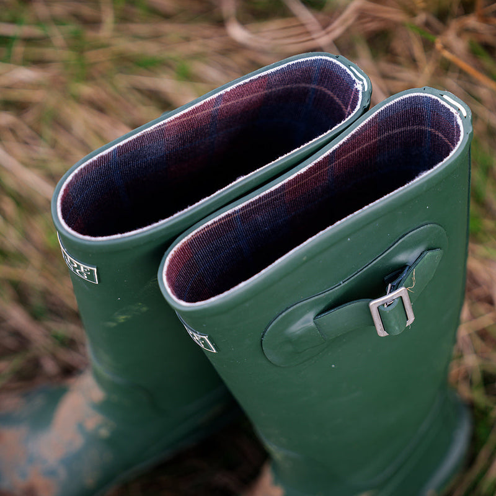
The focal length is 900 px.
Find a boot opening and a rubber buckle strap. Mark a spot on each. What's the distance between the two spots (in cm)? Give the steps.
Boot opening: pixel (207, 147), depth ≈ 50.0 cm
Rubber buckle strap: pixel (356, 311), depth ≈ 43.4 cm
Offset in the image plane ≈ 11.5 cm
Depth offset = 50.0 − 43.4 = 6.6 cm
Straight-line distance = √(offset in the image plane² + depth offset²) = √(11.5² + 6.6²) = 13.3 cm
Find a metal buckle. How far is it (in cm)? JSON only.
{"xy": [388, 302], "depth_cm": 43.0}
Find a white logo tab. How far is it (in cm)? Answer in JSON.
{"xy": [80, 267], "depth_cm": 46.3}
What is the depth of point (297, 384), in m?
0.473
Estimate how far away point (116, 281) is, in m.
0.469
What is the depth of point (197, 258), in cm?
44.9
